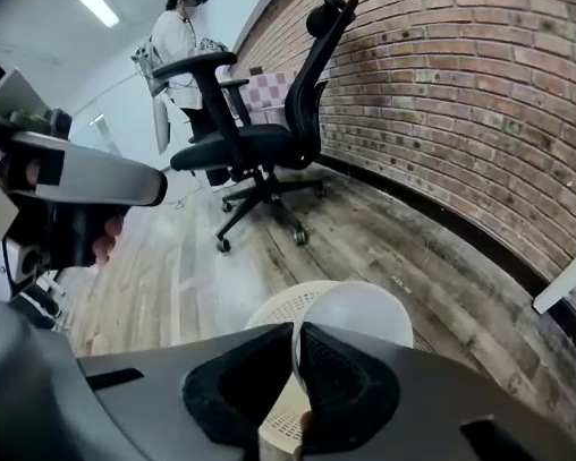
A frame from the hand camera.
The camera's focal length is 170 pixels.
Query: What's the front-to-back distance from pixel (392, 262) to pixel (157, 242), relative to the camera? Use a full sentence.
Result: Depth-wise, pixel (157, 242) exceeds pixel (392, 262) by 49.6 centimetres.
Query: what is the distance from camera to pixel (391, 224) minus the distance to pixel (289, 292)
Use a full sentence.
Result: Compared with pixel (289, 292), pixel (391, 224) is farther from the lens by 39.5 centimetres.
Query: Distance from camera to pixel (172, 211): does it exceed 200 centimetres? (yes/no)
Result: no
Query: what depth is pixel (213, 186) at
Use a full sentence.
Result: The distance between the camera and pixel (213, 186) comes out to 149.7 centimetres.
